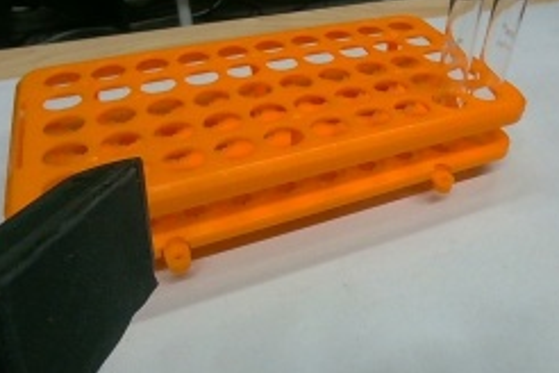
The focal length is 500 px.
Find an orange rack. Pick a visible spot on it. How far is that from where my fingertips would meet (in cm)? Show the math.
Where the fingertips would meet: pixel (387, 193), depth ≈ 11.4 cm
Orange rack: pixel (287, 123), depth ≈ 23.4 cm
Ahead = object depth − fingertip depth = 23.4 − 11.4 = 12.0 cm
Right of the fingertips ≈ -3.7 cm
Down from the fingertips ≈ -2.5 cm
Distance = √(ahead² + right² + down²) = √(12.0² + (-3.7)² + (-2.5)²) = 12.8 cm
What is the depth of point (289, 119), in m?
0.236
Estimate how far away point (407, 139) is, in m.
0.239
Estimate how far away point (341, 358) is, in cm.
19.4
